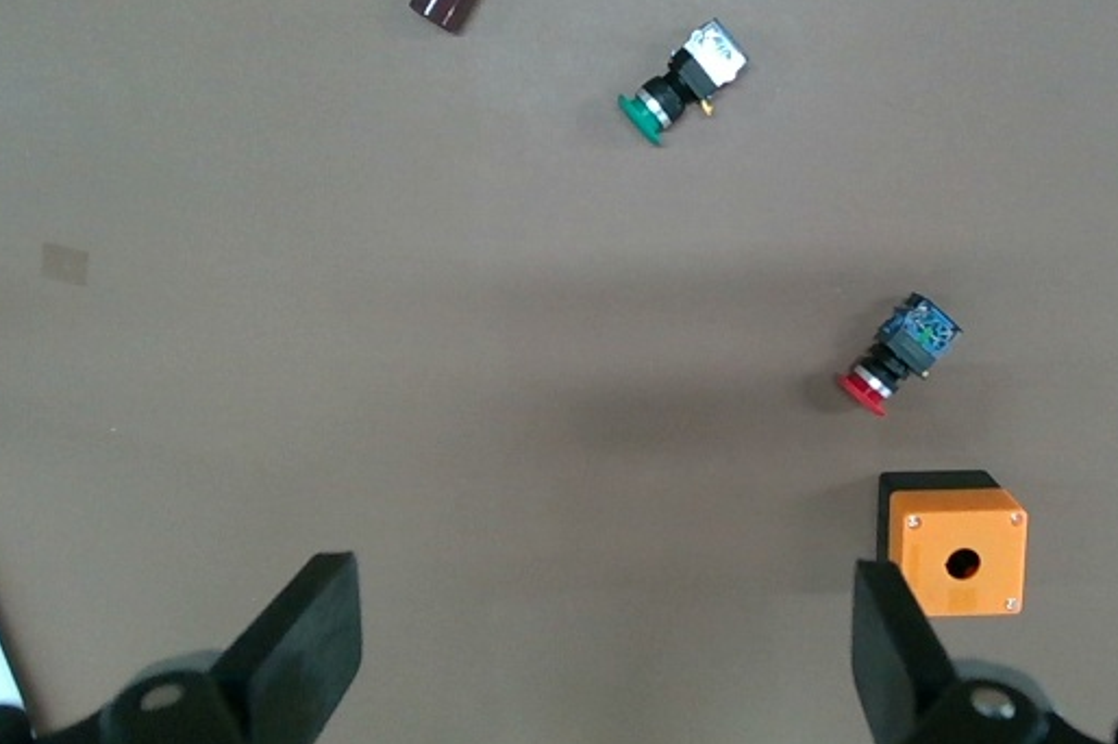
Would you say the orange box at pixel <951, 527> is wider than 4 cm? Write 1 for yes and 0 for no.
1
